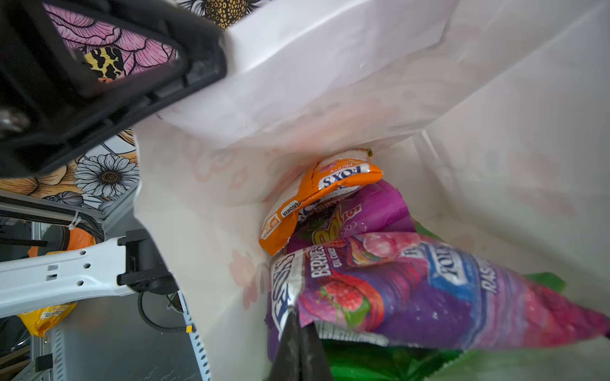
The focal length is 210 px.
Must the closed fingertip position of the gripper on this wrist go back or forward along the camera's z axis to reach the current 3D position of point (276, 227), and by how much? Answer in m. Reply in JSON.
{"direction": "forward", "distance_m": 0.087}

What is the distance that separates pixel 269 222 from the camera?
0.600 feet

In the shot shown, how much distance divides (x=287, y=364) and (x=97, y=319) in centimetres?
63.5

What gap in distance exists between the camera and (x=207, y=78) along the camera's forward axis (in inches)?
3.01

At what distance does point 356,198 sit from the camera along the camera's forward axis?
197 mm

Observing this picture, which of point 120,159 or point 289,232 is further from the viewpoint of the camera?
point 120,159

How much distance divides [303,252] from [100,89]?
0.115m

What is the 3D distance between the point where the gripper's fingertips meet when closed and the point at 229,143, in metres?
0.089

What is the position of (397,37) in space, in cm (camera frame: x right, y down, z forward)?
(3.9, -6.2, 8.6)

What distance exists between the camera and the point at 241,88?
8.6cm

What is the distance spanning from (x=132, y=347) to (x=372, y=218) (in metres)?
0.516

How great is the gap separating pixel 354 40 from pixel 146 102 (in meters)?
0.079

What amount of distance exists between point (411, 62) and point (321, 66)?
0.047 m

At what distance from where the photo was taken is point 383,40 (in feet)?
0.280

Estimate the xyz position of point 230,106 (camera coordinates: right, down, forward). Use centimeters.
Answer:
(-3.0, -3.8, 9.2)

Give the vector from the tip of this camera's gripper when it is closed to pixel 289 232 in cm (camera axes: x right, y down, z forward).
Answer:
(-0.7, -2.6, 8.9)

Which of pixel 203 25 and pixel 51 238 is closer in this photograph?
pixel 203 25

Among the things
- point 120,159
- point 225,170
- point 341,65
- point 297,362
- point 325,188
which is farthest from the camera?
point 120,159

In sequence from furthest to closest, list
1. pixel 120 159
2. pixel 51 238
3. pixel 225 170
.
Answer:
pixel 51 238
pixel 120 159
pixel 225 170

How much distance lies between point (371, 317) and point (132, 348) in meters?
0.529

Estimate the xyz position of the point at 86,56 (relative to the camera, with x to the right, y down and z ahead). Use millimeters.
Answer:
(-355, -229, 360)

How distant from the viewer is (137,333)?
1.378 feet

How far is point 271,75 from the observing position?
0.086 meters

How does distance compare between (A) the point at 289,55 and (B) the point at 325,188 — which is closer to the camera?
(A) the point at 289,55

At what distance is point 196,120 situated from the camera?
92 mm

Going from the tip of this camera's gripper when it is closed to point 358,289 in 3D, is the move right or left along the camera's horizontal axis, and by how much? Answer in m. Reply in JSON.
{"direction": "right", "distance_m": 0.027}

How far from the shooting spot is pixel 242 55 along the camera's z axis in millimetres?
79
